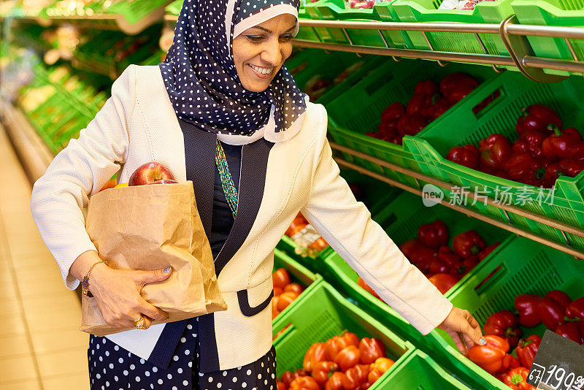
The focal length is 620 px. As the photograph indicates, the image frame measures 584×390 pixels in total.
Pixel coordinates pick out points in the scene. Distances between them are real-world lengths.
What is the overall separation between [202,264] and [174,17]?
2.26 m

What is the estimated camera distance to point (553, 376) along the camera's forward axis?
162 cm

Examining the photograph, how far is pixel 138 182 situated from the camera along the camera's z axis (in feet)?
4.67

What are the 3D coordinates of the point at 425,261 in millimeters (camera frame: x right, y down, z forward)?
(598, 300, 2771)

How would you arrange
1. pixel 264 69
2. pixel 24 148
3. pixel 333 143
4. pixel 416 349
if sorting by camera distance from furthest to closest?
pixel 24 148, pixel 333 143, pixel 416 349, pixel 264 69

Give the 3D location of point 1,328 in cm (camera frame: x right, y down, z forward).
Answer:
(-179, 82, 381)

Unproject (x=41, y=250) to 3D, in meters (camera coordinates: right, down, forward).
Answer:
(-1.98, 0.44, 4.89)

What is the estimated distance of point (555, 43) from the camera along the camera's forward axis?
4.33ft

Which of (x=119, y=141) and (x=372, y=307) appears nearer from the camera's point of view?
(x=119, y=141)

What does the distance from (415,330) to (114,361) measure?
42.9 inches

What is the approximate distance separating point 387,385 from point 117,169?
118cm

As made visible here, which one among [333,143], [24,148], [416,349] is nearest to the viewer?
[416,349]

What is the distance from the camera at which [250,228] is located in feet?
5.07

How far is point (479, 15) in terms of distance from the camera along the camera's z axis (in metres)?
1.46

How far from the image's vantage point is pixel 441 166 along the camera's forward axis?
6.84ft

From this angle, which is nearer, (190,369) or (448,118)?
(190,369)

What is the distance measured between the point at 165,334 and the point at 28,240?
13.2 feet

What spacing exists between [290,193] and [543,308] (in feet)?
3.78

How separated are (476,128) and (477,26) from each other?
1009 mm

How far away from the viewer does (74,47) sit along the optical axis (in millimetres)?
6422

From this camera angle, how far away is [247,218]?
60.4 inches

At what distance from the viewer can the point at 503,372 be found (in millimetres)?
2119

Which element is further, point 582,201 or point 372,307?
point 372,307
